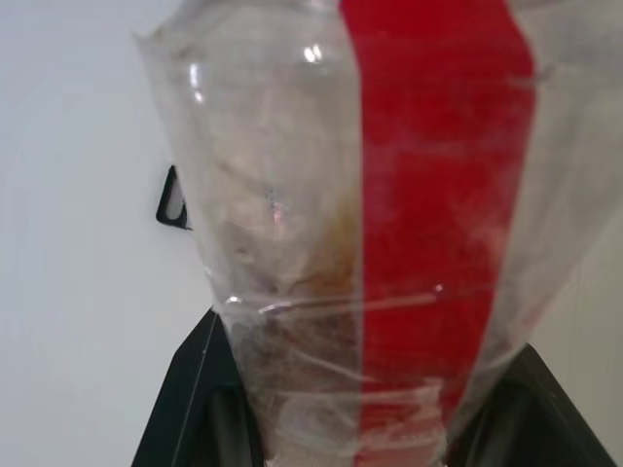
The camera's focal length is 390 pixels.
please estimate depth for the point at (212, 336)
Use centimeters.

7 cm

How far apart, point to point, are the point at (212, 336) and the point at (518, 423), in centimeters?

6 cm

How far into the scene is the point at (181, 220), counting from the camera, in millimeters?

504 mm

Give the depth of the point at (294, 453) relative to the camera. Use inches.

3 in

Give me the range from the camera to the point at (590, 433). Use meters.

0.06 m

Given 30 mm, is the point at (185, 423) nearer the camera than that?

no

